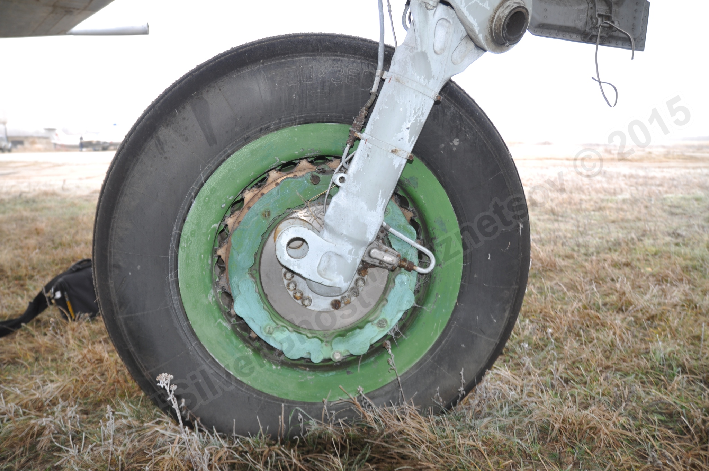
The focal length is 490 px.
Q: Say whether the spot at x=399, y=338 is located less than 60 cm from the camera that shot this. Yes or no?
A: No
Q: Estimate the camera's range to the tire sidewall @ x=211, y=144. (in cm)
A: 94.4 cm
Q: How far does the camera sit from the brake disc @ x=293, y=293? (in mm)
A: 998 mm
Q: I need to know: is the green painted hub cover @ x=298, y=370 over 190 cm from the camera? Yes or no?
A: No
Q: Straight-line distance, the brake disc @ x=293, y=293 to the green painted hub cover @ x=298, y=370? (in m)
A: 0.165 m
